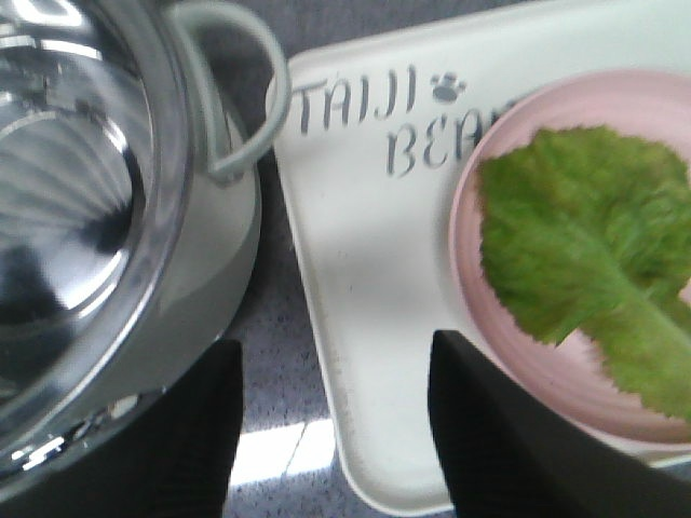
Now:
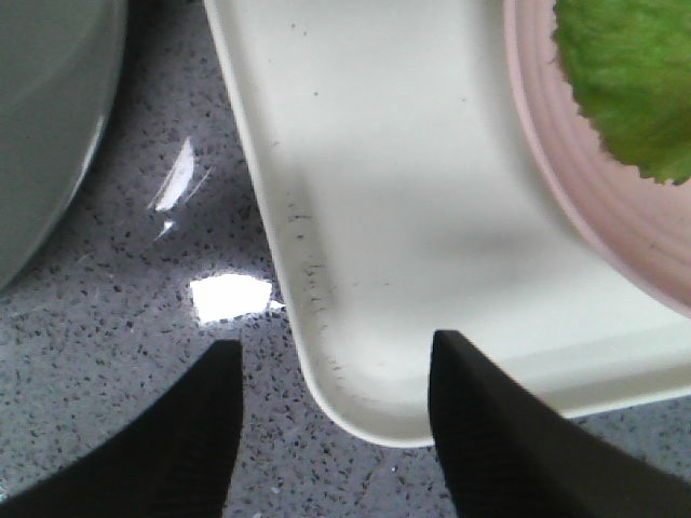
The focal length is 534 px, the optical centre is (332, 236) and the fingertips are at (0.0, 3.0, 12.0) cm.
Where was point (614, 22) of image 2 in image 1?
[514, 257]
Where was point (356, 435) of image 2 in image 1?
[375, 507]
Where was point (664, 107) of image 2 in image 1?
[545, 303]
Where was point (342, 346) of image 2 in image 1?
[365, 446]
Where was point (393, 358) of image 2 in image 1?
[397, 454]
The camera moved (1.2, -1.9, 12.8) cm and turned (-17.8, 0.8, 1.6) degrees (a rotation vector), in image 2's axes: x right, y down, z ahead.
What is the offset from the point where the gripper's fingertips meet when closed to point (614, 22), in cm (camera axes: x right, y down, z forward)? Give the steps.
Same point in image 1: (514, 257)
Lens distortion: small
With the camera's turn undone = (514, 257) rotated by (17.8, -0.8, -1.6) degrees = (511, 82)
Shift in x = 511 - 614 = -103 px
Pixels from centre = 511 - 332 = 179 px
Depth = (focal length · move right - pixels from centre · move ahead) / shift = (534 · 1.2 - 179 · 12.8) / (-103) = (640.8 - 2291.2) / (-103) = -1650.4 / (-103) = 16.0 cm
Right of the camera = (x - centre x) · depth / focal length = (614 - 332) · 16.0 / 534 = 8.4 cm
Down from the camera = (y - centre y) · depth / focal length = (22 - 236) · 16.0 / 534 = -6.4 cm
From the fingertips = (right, down, depth) - fingertips = (8.4, -6.4, 16.0) - (0.0, 3.0, 12.0) = (8.4, -9.4, 4.0) cm
Is that point where the fingertips would close? no
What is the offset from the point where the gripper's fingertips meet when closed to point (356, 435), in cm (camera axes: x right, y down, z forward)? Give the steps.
Same point in image 1: (375, 507)
Lens distortion: small
With the camera's turn undone = (375, 507) rotated by (17.8, -0.8, -1.6) degrees = (368, 320)
Shift in y = 320 - 435 = -115 px
Pixels from centre = 320 - 236 = 84 px
Depth = (focal length · move down - pixels from centre · move ahead) / shift = (534 · (-1.9) - 84 · 12.8) / (-115) = (-1014.6 - 1075.2) / (-115) = -2089.8 / (-115) = 18.2 cm
Right of the camera = (x - centre x) · depth / focal length = (356 - 332) · 18.2 / 534 = 0.8 cm
Down from the camera = (y - centre y) · depth / focal length = (435 - 236) · 18.2 / 534 = 6.8 cm
From the fingertips = (right, down, depth) - fingertips = (0.8, 6.8, 18.2) - (0.0, 3.0, 12.0) = (0.8, 3.8, 6.2) cm
Is that point where the fingertips would close? no
